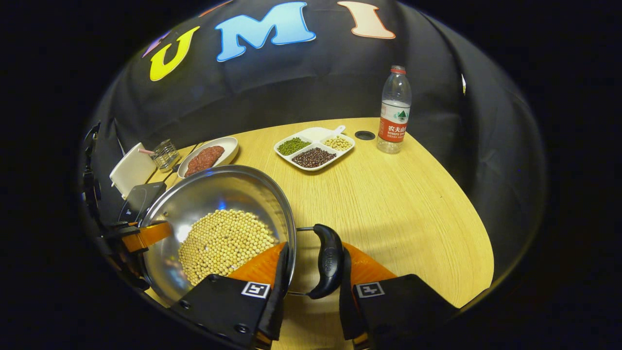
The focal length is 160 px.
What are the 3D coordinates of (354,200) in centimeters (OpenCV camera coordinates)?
(6.5, 3.8, 23.5)

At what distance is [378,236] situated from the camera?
7.05 inches

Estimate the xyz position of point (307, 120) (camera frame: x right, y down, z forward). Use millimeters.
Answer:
(-15, -241, 538)

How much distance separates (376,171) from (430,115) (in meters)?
0.437

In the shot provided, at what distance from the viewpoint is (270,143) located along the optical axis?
0.435 meters

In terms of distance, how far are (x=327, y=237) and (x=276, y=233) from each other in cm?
8.4

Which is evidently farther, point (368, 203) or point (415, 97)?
point (415, 97)

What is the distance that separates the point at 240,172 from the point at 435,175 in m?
0.346

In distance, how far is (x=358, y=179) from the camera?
10.62 inches

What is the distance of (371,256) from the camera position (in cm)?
16.0

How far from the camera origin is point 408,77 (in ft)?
1.184

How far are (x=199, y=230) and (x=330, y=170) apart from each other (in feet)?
0.883

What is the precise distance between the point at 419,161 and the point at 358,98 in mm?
343

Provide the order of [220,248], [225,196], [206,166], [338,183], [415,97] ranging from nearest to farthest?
1. [220,248]
2. [225,196]
3. [338,183]
4. [206,166]
5. [415,97]

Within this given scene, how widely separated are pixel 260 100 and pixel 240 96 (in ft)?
0.273

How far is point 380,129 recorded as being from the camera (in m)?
0.296

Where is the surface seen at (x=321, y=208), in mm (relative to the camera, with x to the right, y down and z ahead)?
(14, 52, 232)

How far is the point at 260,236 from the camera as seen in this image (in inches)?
7.16

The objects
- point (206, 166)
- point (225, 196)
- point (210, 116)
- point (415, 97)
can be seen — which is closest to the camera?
point (225, 196)

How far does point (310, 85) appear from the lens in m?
0.443

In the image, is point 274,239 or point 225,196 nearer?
point 274,239

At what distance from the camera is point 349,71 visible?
1.310 ft
